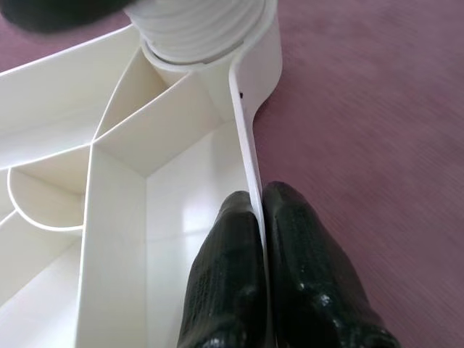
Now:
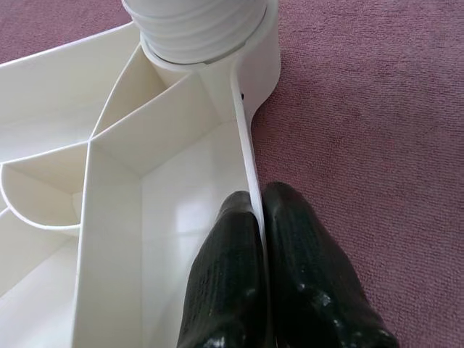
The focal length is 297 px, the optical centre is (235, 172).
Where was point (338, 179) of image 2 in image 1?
[319, 108]
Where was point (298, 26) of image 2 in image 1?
out of view
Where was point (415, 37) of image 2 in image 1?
out of view
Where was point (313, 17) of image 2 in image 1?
out of view
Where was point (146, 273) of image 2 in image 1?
[157, 221]
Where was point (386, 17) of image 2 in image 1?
out of view
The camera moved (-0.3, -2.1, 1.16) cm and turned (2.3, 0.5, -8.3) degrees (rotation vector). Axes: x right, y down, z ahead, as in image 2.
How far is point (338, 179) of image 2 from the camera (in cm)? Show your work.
Match in image 1: (319, 108)
Lens distortion: small
Without the rotation = (319, 108) rotated by (-2.3, -0.5, 8.3) degrees = (323, 133)
Shift in y = 133 − 179 = -46 px
Pixels from centre = 133 − 172 = -39 px
Depth = (focal length × move down − pixels from centre × move ahead) / shift = (297 × (-2.1) − (-39) × 1.16) / (-46) = (-623.7 − (-45.24)) / (-46) = -578.46 / (-46) = 12.6 cm
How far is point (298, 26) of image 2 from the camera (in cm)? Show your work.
Match in image 1: out of view, so can't triangulate
Depth by eye ≈ 16.8 cm
